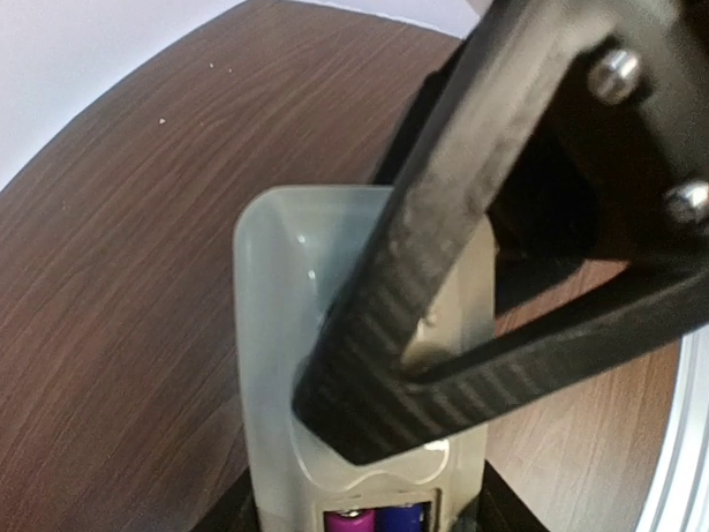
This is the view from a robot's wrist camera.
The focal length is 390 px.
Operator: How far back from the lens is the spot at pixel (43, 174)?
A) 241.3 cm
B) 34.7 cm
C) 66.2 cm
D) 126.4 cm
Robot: B
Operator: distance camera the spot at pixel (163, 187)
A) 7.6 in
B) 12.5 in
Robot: B
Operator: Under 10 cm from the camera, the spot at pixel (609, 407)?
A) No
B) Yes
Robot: A
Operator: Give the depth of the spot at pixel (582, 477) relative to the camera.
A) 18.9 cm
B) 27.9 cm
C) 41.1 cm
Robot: A
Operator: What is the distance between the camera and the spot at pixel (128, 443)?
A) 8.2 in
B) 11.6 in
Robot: A
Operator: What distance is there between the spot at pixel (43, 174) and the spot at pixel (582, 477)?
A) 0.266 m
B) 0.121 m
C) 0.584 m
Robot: C
